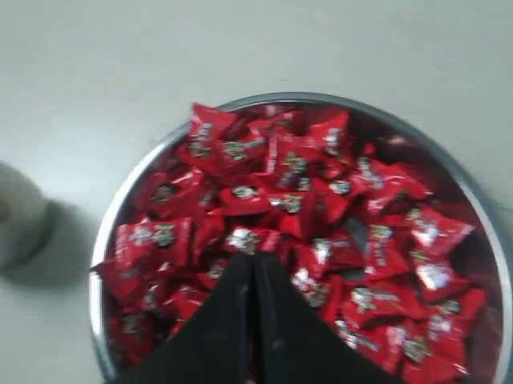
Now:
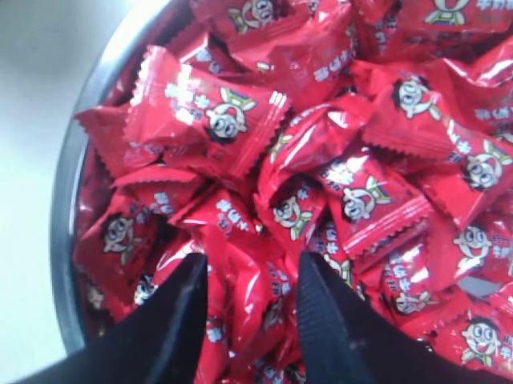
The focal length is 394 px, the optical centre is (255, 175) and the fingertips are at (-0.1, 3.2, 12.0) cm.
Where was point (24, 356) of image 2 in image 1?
out of view
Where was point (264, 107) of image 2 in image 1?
[179, 224]
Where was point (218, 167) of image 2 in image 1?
[170, 265]
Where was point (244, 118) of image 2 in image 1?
[172, 233]
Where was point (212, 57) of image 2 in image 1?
[151, 221]
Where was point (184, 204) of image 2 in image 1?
[161, 298]
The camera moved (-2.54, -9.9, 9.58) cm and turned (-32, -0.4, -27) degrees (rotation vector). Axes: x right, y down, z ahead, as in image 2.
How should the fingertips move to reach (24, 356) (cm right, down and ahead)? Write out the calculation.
In image 1: out of view, so can't triangulate
Depth by eye ≈ 17.1 cm
Right of the camera = (x − centre x) × depth / focal length = (24 − 255) × 17.1 / 394 = -10.0 cm
Down from the camera = (y − centre y) × depth / focal length = (356 − 175) × 17.1 / 394 = 7.9 cm
From the fingertips = (right, down, depth) − fingertips = (-10.0, 7.9, 17.1) − (-0.1, 3.2, 12.0) = (-9.9, 4.7, 5.1) cm
Between the fingers? no
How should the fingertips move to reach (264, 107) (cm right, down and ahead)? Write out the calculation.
In image 1: (179, 224)
Lens distortion: small
With the camera's turn undone = (179, 224) rotated by (32, 0.4, 27) degrees = (214, -46)
Shift in y = -46 − 107 = -153 px
Pixels from centre = -46 − 175 = -221 px
Depth = (focal length × move down − pixels from centre × move ahead) / shift = (394 × (-9.9) − (-221) × 9.58) / (-153) = (-3900.6 − (-2117.18)) / (-153) = -1783.42 / (-153) = 11.7 cm
Right of the camera = (x − centre x) × depth / focal length = (264 − 255) × 11.7 / 394 = 0.3 cm
Down from the camera = (y − centre y) × depth / focal length = (107 − 175) × 11.7 / 394 = -2.0 cm
From the fingertips = (right, down, depth) − fingertips = (0.3, -2.0, 11.7) − (-0.1, 3.2, 12.0) = (0.4, -5.2, -0.3) cm
Between the fingers? no
